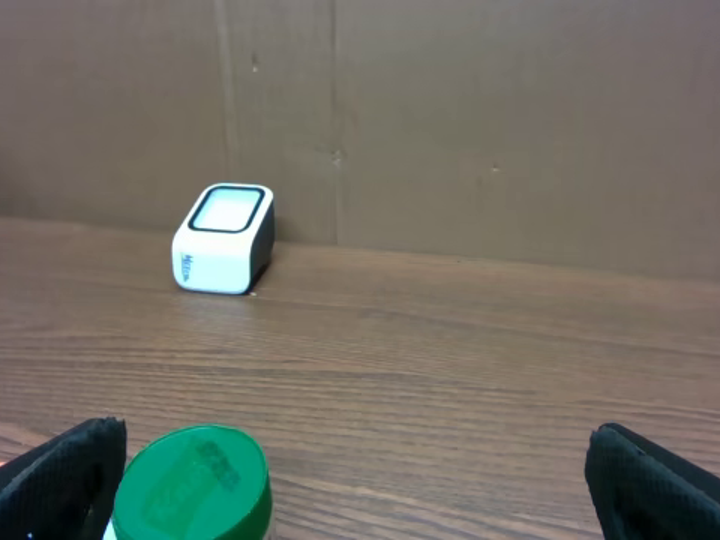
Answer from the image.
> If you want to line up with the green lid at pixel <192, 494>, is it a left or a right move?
left
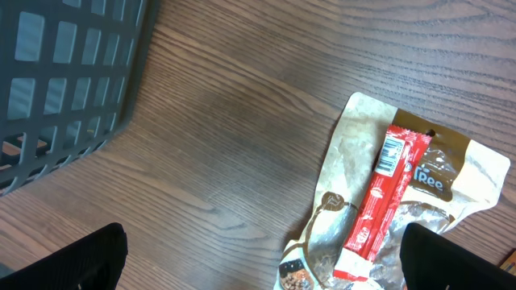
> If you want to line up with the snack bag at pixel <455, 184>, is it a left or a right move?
right
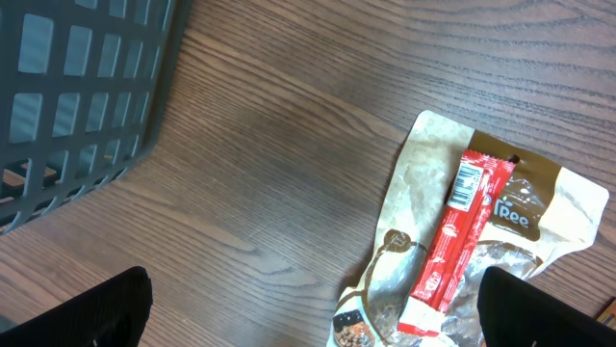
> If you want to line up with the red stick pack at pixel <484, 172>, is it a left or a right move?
right
